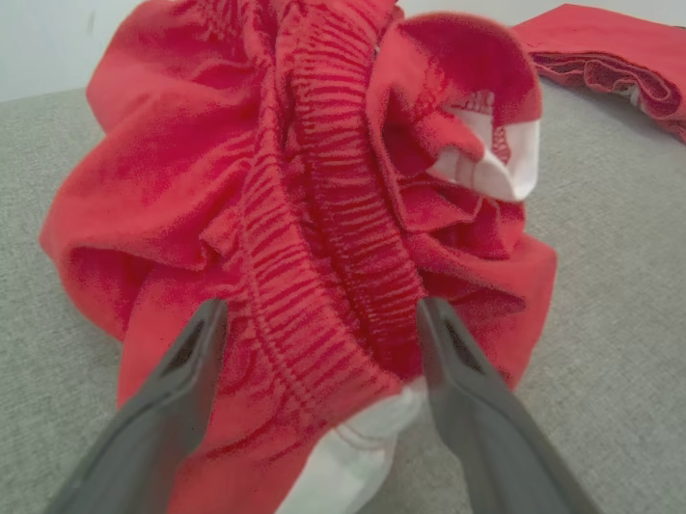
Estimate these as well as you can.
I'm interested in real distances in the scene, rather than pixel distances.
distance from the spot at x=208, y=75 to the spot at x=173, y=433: 10.3 centimetres.
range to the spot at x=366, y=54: 11.6 centimetres.
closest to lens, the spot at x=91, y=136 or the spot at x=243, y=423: The spot at x=243, y=423.
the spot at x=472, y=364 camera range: 8.6 centimetres.
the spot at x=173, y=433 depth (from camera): 7.5 centimetres.
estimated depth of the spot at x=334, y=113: 10.9 centimetres.
